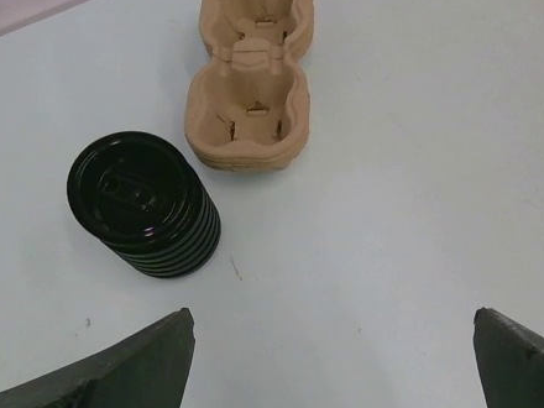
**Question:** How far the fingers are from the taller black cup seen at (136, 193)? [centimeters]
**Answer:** I'd put it at 27.8 centimetres.

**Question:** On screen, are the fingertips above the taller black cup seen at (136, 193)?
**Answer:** No.

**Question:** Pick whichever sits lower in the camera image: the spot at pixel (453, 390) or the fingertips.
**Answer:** In the camera image, the spot at pixel (453, 390) appears lower than the fingertips.

